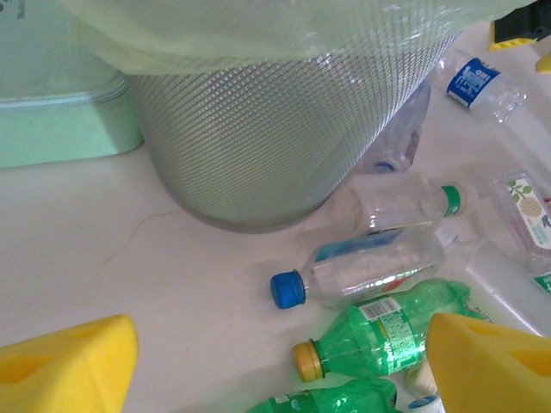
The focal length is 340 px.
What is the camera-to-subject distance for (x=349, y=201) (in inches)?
13.62

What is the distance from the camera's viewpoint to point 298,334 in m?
0.31

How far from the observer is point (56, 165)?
0.34m

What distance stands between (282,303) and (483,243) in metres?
0.21

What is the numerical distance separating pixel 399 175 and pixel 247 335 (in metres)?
0.22

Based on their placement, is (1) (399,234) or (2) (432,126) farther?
(2) (432,126)

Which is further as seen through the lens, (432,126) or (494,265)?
(432,126)

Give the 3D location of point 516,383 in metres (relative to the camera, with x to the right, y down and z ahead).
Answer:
(0.043, 0.032, 0.060)

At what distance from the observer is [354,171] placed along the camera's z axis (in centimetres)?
39.0

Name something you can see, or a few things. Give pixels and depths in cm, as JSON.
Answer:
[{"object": "green bottle", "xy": [395, 327], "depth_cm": 26.8}, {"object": "bin", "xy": [283, 129], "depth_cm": 21.5}]

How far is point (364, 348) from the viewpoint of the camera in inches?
10.45

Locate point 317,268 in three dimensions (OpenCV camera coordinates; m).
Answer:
(0.036, 0.054, 0.295)

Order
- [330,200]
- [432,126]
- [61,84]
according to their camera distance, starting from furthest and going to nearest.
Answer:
[432,126] → [330,200] → [61,84]

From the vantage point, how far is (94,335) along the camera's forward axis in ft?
0.26

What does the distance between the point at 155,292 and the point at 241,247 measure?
89 millimetres

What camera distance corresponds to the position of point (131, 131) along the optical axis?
1.096 feet

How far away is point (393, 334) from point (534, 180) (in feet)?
1.15

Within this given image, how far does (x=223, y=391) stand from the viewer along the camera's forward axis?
0.27 metres
